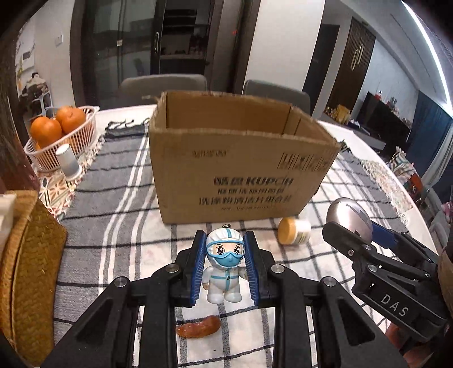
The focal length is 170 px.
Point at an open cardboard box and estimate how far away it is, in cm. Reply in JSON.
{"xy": [241, 170], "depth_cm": 18.6}
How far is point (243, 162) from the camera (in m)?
0.178
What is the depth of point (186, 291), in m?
0.067
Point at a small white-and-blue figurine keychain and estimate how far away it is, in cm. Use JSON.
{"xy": [224, 266], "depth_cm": 10.2}
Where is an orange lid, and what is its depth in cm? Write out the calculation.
Position in the image: (292, 231)
Edges: (286, 217), (286, 244)
Size in the image = 244 − 217 = 27 px
Real size ≈ 3.8 cm
Distance = focal length × real size / size in the image = 170 × 3.8 / 27 = 23.9 cm
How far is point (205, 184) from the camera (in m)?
0.194
